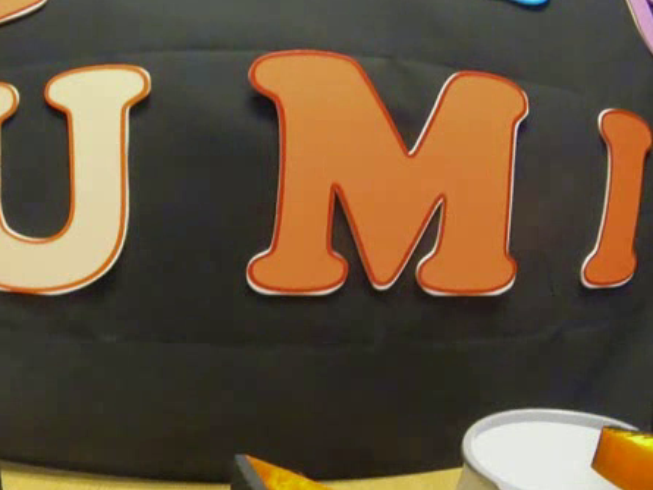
[INFO] farther from lens, the spot at pixel (388, 74) or the spot at pixel (438, 417): The spot at pixel (438, 417).
[INFO] closer to viewer the spot at pixel (234, 52) vs the spot at pixel (355, 461): The spot at pixel (234, 52).
[INFO] the spot at pixel (414, 9) observed depth: 52.9 centimeters.
[INFO] the spot at pixel (386, 176) camera range: 52.7 centimeters.
[INFO] lens-to-spot at pixel (153, 88) distance: 46.6 centimeters.
[INFO] the spot at pixel (153, 88) to the spot at pixel (388, 74) dist: 27.3 centimeters.
